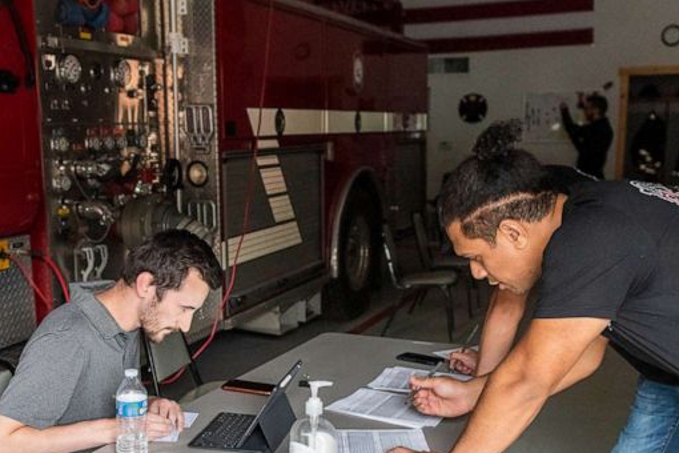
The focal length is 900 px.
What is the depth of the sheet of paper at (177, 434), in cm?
204.3
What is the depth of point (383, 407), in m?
2.293
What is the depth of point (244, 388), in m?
2.451
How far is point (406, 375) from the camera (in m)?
2.560
